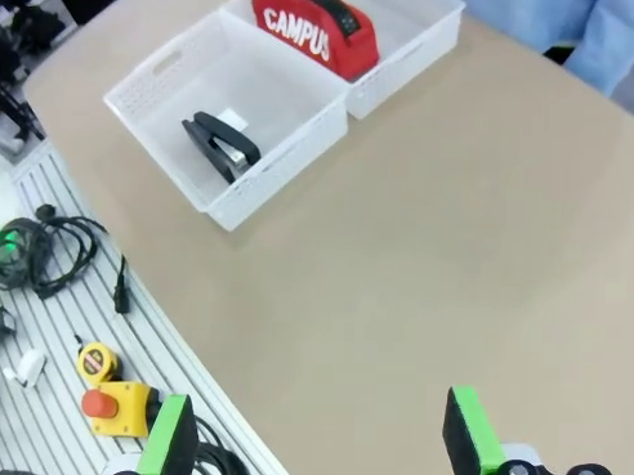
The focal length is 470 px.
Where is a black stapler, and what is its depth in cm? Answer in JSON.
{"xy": [228, 149], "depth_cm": 57.9}
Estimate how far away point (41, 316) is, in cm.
72.8
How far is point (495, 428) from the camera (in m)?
0.399
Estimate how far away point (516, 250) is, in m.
0.460
